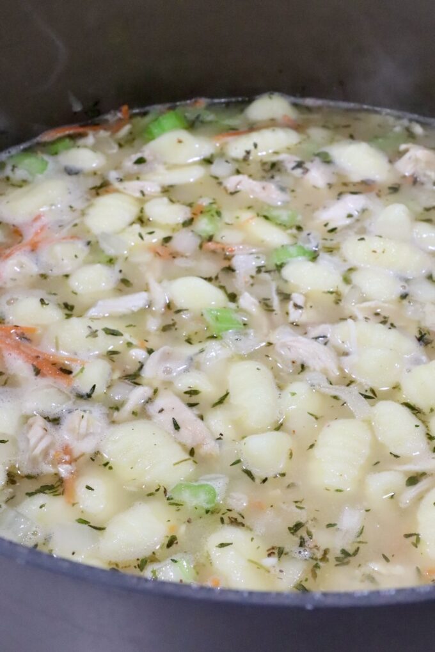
further back: the shredded carrot at (87, 128) or the diced celery at (173, 570): shredded carrot
the cooked chicken piece at (181, 423) width (cm): 1
the green celery piece at (194, 494) width, estimated (cm): 1
viewer distance to the green celery piece at (194, 494) (cm): 39
